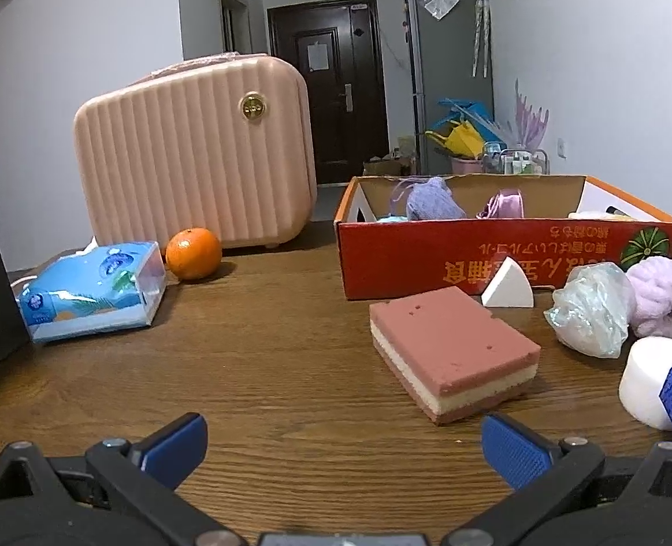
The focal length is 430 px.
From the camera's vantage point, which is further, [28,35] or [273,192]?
[28,35]

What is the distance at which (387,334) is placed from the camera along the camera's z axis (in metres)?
0.27

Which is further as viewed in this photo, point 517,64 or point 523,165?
point 517,64

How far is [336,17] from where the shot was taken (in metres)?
4.10

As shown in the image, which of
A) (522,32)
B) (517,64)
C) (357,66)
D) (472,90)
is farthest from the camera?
(357,66)

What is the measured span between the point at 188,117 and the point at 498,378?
1.413ft

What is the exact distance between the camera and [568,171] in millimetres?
1652

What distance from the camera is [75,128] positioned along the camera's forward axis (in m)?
0.47

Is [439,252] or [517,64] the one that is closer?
[439,252]

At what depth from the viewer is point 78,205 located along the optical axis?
2.79 meters

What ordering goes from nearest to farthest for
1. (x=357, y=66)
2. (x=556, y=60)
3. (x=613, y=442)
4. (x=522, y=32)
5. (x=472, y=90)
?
(x=613, y=442), (x=556, y=60), (x=522, y=32), (x=472, y=90), (x=357, y=66)

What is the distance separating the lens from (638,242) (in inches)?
12.79

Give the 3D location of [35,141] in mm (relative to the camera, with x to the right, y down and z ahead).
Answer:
(-2269, -1051, 2595)

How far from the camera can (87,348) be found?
0.35 metres

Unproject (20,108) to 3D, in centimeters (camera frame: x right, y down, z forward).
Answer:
(-241.5, -132.2, 249.6)

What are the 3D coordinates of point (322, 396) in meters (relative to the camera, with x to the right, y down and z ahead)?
(-0.008, 0.076, 0.261)

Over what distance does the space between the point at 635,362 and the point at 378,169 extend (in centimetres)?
412.6

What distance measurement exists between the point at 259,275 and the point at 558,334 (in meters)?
0.31

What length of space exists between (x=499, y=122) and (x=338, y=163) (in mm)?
2378

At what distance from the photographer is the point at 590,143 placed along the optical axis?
1.41 metres

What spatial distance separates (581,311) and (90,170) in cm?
56.1

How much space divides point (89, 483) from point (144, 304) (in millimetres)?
312

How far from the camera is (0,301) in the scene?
13.17 inches
